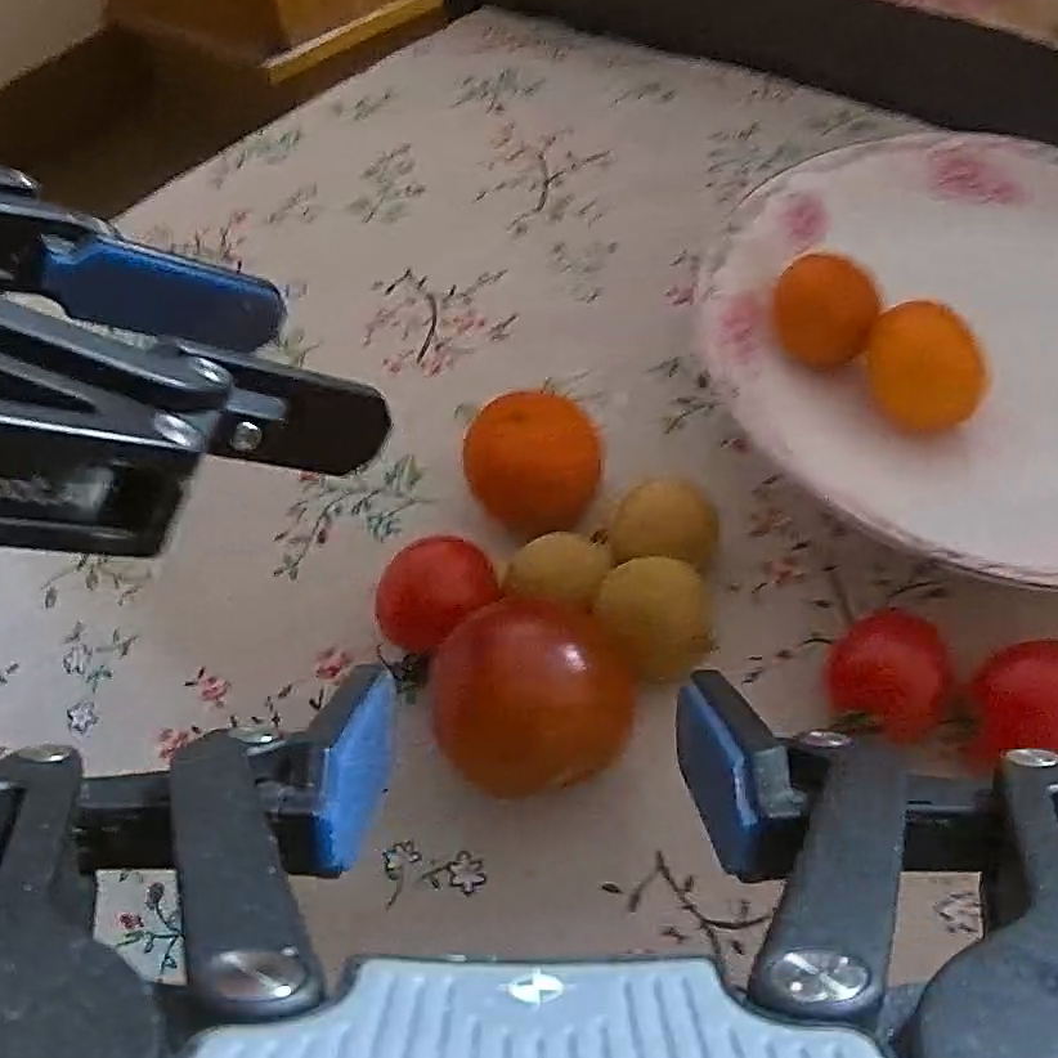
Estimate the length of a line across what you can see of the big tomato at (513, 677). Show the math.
Physical span: about 2.9 cm
Endpoints: (472, 614), (582, 781)
Span in pixels = sqrt((582 - 472)^2 + (781 - 614)^2) = 200 px
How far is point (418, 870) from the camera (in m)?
0.195
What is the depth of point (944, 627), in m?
0.213
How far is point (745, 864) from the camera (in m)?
0.095
